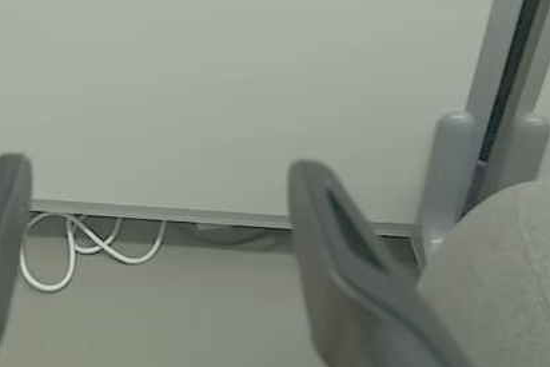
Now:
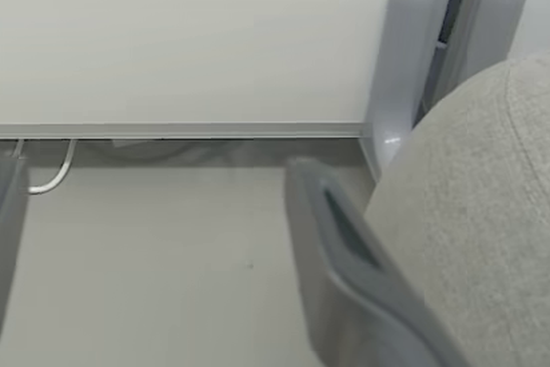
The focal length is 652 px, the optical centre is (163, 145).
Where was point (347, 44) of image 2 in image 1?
[401, 158]
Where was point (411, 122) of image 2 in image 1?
[452, 224]
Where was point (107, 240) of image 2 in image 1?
[192, 307]
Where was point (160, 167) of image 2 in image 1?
[236, 249]
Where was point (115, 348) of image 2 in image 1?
out of view
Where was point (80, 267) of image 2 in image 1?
[170, 328]
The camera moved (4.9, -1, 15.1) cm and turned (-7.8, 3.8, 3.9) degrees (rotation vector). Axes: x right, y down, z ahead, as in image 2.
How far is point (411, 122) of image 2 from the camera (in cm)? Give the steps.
Match in image 1: (452, 224)
Lens distortion: small
Corrected for the turn = (452, 224) rotated by (7.8, -3.8, -3.9) degrees = (402, 116)
Disparity in x = 402 − 411 = -9 px, too small to triangulate
Depth ≈ 66.7 cm
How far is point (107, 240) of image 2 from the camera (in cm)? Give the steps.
Match in image 1: (192, 307)
Lens distortion: small
Corrected for the turn = (192, 307) rotated by (7.8, -3.8, -3.9) degrees = (156, 214)
Disparity in x = 156 − 107 = 49 px
Pixels from centre = 156 − 163 = -7 px
Depth = (focal length × move right − pixels from centre × move ahead) / disparity = (652 × 4.9 − (-7) × 15.1) / 49 = (3194.8 − (-105.7)) / 49 = 3300.5 / 49 = 67.4 cm
